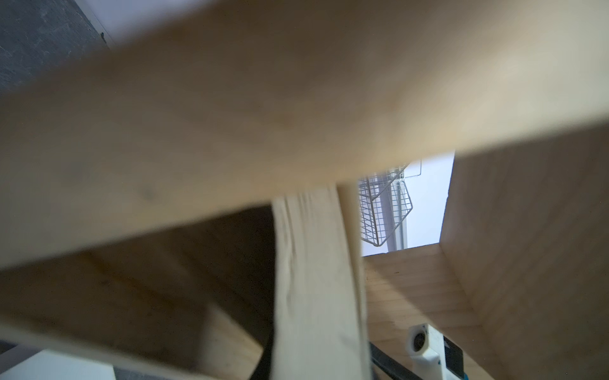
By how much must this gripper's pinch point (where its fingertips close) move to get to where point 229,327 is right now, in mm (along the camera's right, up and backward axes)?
(-35, -8, -2)

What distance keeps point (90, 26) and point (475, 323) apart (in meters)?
0.642

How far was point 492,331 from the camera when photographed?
263 mm

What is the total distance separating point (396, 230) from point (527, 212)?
15.88 inches

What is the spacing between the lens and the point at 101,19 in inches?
12.15

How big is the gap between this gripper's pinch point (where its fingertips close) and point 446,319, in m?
0.312

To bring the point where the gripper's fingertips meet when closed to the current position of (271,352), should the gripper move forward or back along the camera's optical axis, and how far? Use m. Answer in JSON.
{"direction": "back", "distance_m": 0.035}

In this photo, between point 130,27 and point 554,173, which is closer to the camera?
point 554,173

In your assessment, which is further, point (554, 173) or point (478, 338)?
point (478, 338)

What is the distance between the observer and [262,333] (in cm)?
10.1

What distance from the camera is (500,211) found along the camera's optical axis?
0.683 feet

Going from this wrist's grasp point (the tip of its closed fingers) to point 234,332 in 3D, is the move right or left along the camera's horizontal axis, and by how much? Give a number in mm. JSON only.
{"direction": "left", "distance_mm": 32}

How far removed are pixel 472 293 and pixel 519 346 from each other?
0.077 m

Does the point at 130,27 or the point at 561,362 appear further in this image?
the point at 130,27

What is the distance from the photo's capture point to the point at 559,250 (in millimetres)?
155

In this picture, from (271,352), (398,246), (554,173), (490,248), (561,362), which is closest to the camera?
(271,352)

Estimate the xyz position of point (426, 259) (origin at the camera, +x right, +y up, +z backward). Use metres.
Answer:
(0.201, -0.116, -0.364)

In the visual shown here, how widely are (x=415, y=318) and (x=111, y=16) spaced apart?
605 millimetres

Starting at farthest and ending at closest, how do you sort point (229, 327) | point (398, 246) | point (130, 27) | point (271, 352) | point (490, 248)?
point (398, 246) > point (130, 27) > point (490, 248) > point (229, 327) > point (271, 352)

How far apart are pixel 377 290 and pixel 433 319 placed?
83mm

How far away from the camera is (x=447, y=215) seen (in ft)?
1.056

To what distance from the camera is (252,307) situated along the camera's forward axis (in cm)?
10.8

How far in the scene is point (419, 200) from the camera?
520 millimetres

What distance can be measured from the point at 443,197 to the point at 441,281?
24.3 cm

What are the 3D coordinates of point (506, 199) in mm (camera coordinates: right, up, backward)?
(183, -10, -197)

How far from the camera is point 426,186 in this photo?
49.2 centimetres

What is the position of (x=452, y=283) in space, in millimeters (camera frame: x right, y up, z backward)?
(222, -139, -329)
